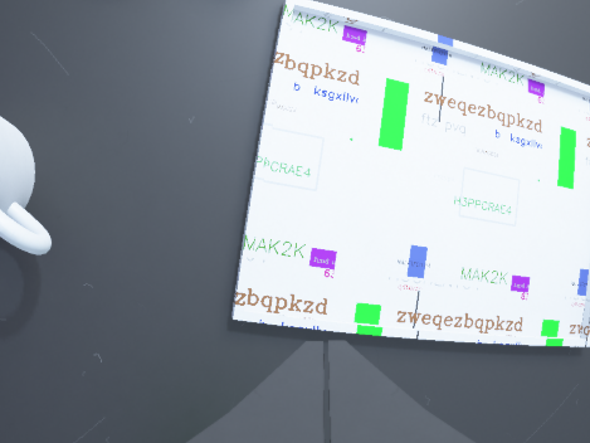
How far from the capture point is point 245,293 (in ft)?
1.02

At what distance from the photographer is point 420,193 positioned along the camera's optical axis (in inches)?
13.54

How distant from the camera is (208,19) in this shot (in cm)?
32.2

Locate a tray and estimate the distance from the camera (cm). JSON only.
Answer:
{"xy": [422, 189], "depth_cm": 34.4}

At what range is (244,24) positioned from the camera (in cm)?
32.7

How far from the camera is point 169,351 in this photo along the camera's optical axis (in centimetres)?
31.1

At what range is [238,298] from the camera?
310 mm

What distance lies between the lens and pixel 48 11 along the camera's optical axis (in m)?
0.30

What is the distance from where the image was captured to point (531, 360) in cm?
36.2

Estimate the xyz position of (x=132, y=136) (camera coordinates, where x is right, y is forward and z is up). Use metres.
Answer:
(-0.099, 0.311, 0.050)

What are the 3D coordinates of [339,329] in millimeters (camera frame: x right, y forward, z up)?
(27, 322, -66)

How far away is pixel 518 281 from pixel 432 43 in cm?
18.0

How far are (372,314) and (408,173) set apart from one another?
0.309 feet
